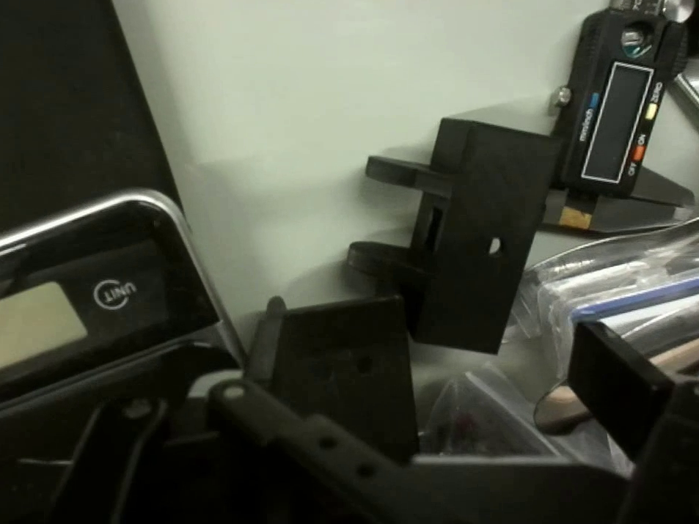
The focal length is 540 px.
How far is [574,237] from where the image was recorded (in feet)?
0.715

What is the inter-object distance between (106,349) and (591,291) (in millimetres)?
172

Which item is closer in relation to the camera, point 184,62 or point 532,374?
point 184,62

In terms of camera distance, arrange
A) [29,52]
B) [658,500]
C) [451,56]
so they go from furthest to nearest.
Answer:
[451,56], [29,52], [658,500]

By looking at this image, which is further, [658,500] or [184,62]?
[184,62]

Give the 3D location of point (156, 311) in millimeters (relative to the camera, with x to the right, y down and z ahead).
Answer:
(-64, 17, 176)

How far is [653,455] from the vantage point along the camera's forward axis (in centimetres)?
9.1

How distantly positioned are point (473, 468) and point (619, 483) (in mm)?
23

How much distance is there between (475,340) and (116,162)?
0.441 feet

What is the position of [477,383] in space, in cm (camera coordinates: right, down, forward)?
(5.2, 5.0, 22.3)

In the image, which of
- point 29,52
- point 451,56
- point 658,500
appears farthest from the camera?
point 451,56

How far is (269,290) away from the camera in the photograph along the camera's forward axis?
0.704 feet

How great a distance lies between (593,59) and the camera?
7.51 inches

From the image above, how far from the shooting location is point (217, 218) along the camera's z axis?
0.671ft

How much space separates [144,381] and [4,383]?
46 millimetres

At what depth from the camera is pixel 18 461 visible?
0.593 feet

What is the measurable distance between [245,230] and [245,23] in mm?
74

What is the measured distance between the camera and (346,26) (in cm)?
19.0

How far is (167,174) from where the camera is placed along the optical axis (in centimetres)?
18.1

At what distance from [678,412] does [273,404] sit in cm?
8.0

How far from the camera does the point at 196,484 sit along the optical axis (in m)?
0.113

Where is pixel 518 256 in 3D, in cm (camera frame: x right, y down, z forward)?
(5.6, -0.2, 18.1)
